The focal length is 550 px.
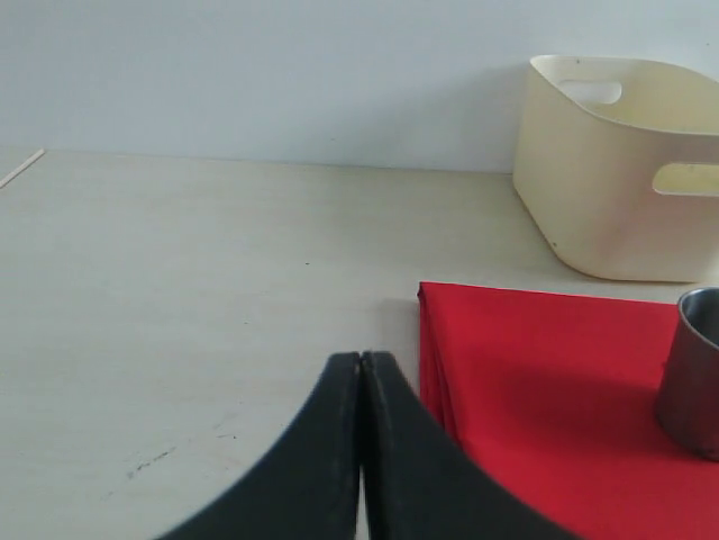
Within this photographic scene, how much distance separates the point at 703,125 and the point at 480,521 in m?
0.634

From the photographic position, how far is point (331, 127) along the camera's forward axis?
656mm

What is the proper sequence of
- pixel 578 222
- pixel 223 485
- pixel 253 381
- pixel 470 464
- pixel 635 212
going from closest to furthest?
pixel 470 464 → pixel 223 485 → pixel 253 381 → pixel 635 212 → pixel 578 222

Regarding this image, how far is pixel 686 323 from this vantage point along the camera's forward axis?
30.3cm

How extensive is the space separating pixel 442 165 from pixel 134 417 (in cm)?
46.7

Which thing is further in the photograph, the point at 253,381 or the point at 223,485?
the point at 253,381

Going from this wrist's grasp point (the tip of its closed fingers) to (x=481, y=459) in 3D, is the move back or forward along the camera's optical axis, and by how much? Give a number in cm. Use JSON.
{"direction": "forward", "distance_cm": 17.6}

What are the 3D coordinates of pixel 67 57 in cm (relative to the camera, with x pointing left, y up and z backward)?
(31.6, 20.4, -61.0)

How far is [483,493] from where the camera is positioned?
0.224 feet

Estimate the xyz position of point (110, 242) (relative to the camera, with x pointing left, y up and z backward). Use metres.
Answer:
(0.225, 0.002, -0.508)

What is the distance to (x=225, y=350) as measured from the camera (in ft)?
1.296

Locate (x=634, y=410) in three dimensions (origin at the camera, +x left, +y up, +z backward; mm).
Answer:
(-167, -99, -336)

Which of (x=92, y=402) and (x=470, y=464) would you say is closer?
(x=470, y=464)

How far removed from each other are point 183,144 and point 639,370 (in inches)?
21.03

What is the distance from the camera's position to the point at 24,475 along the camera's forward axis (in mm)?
304

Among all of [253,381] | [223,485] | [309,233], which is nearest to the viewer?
[223,485]

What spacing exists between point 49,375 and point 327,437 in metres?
0.351

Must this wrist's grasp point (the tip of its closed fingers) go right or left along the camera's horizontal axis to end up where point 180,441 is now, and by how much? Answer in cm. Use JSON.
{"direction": "left", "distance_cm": 10.6}

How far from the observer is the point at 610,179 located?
0.445 meters

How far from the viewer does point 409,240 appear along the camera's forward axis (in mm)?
541

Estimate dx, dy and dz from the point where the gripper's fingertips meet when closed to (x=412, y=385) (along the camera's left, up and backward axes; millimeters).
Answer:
(-36, -63, -257)

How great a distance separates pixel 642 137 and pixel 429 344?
0.219 m

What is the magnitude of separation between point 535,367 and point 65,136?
586 millimetres

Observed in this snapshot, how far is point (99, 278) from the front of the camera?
1.510 feet

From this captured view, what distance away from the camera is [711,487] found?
0.957 feet

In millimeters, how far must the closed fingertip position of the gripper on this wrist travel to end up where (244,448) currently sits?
234

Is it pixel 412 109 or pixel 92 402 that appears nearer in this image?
pixel 92 402
